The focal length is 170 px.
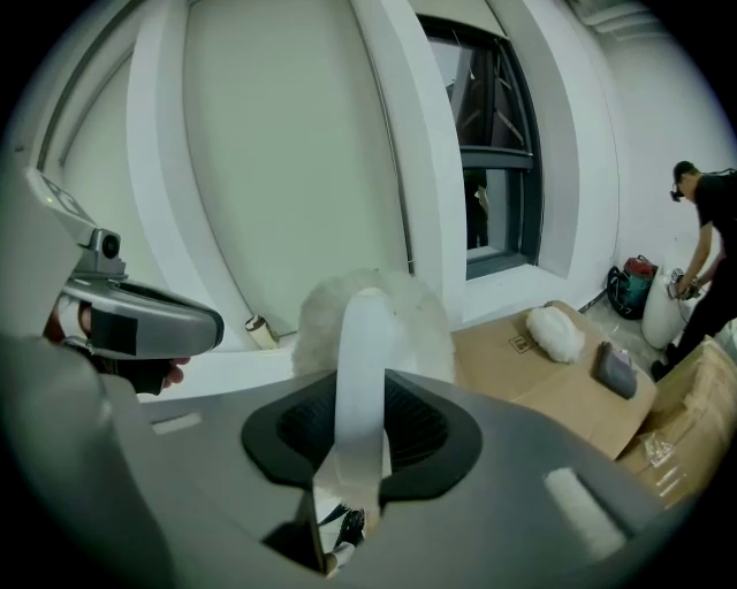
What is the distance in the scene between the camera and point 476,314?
2.188ft

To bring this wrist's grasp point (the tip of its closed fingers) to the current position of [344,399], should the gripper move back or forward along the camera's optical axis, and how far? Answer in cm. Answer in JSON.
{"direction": "back", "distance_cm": 2.8}

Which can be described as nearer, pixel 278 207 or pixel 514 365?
pixel 514 365

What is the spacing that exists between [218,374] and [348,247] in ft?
2.50

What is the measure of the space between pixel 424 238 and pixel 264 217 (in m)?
0.60

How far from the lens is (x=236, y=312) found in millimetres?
655

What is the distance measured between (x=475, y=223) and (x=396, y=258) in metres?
0.81

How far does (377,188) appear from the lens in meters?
0.58

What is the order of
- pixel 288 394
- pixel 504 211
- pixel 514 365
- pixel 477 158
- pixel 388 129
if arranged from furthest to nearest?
pixel 504 211 > pixel 477 158 > pixel 388 129 > pixel 514 365 > pixel 288 394

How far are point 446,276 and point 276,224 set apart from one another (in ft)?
2.11

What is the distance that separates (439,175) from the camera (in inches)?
15.90

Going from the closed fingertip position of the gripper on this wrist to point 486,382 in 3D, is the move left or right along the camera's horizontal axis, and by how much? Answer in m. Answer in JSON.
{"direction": "right", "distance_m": 0.282}

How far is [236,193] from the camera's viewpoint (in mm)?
524

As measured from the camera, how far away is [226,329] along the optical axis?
0.59 meters

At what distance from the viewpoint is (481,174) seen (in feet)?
2.89

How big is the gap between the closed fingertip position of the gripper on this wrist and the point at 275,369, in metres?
0.61

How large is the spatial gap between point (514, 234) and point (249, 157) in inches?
60.14

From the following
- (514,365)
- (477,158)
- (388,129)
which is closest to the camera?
(514,365)

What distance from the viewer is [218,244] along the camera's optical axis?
596mm

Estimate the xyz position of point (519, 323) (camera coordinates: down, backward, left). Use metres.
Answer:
(0.105, -0.427, -0.465)

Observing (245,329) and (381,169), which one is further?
(245,329)

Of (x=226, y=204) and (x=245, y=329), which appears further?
(x=245, y=329)

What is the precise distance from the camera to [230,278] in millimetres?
655

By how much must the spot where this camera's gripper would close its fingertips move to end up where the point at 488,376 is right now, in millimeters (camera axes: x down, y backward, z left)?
(153, -231, -293)

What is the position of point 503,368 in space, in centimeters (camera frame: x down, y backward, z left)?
(19.3, -33.9, -33.2)

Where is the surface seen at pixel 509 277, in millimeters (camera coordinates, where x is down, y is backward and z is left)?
(-69, -836, -814)

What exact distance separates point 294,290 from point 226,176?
54.7cm
